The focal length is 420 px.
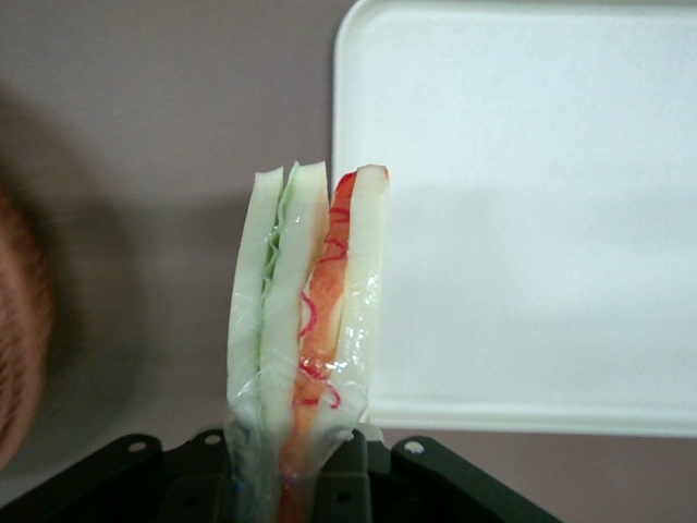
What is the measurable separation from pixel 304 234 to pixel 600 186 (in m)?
0.21

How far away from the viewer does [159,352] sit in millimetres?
296

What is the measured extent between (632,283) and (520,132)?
0.412 feet

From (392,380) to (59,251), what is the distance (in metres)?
0.24

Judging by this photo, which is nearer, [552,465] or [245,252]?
[245,252]

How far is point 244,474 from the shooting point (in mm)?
93

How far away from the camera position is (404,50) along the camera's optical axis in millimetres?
241

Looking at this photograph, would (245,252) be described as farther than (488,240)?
No

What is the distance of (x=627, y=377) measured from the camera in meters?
0.29

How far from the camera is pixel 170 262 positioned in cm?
27.8

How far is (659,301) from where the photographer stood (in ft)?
0.91

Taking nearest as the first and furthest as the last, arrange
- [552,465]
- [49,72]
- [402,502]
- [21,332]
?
1. [402,502]
2. [21,332]
3. [49,72]
4. [552,465]

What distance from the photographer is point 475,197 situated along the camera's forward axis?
26.2cm

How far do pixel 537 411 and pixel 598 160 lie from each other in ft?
0.57

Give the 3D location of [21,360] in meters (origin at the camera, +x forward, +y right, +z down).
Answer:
(0.232, -0.183, 0.051)

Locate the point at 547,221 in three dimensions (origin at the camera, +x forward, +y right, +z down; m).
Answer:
(0.265, 0.123, -0.029)

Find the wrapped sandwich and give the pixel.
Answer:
[309, 326]

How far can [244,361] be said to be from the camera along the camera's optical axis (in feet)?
0.42
